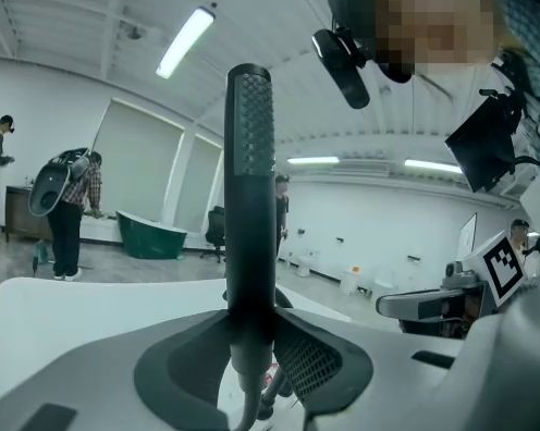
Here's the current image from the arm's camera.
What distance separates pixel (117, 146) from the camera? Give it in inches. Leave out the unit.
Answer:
80.1
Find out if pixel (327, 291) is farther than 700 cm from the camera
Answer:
no
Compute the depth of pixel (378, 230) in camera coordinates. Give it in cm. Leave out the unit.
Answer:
356.1
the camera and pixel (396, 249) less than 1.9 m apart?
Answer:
no
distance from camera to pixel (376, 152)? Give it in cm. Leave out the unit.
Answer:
304.4
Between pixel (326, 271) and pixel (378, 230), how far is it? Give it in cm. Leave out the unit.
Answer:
164.7
